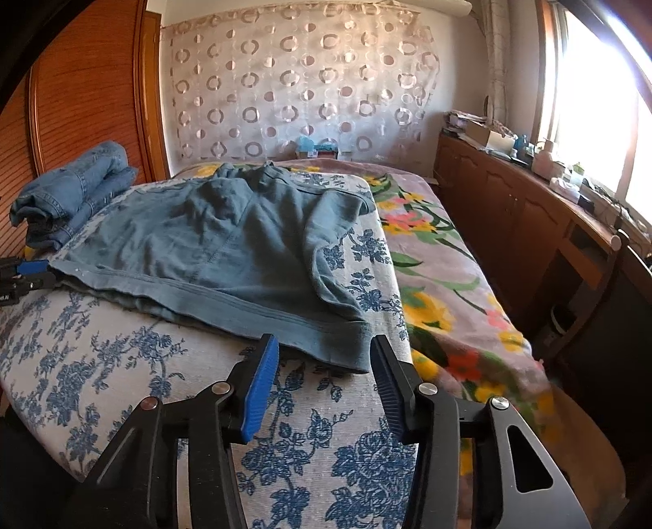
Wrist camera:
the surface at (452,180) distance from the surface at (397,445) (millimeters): 1975
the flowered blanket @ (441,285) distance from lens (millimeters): 606
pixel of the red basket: Not found.
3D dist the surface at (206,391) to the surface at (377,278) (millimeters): 177
